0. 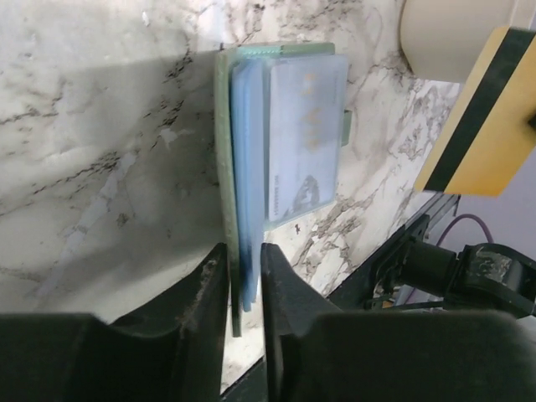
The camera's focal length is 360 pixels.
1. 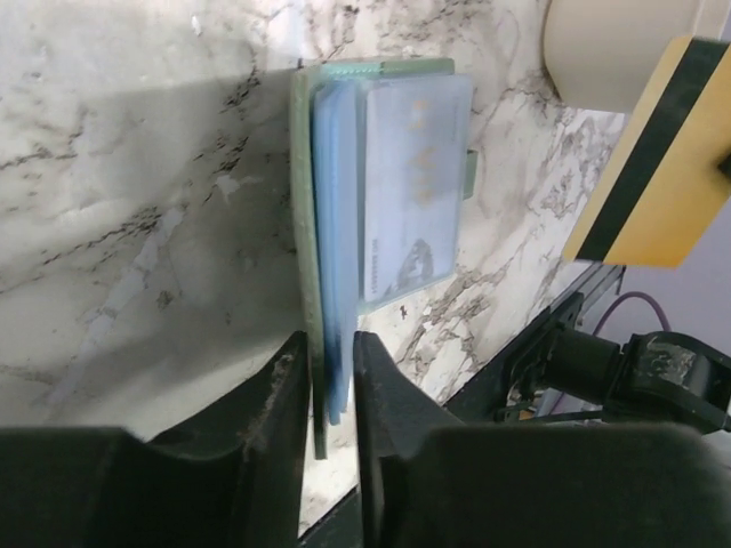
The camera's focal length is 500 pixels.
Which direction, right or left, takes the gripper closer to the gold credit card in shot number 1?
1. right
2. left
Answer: 1
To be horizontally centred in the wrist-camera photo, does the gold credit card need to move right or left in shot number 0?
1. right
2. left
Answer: 2
